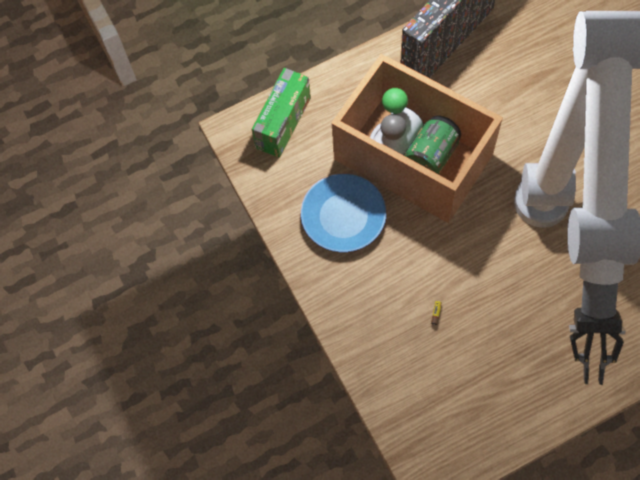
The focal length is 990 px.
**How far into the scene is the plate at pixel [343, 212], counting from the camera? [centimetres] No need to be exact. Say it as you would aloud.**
two hundred twenty centimetres

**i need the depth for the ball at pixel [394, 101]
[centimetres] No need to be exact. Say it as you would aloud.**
two hundred eleven centimetres

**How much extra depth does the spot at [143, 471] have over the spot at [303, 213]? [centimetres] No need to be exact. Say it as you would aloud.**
seventy-four centimetres

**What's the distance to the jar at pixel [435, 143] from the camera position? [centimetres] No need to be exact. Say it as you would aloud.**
two hundred fifteen centimetres

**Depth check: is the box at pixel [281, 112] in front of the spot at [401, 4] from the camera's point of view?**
yes

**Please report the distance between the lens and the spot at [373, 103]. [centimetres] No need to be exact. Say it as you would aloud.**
two hundred twenty-six centimetres

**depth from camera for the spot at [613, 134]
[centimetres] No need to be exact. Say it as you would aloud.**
one hundred fifty-five centimetres

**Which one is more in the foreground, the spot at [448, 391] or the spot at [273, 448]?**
the spot at [448, 391]

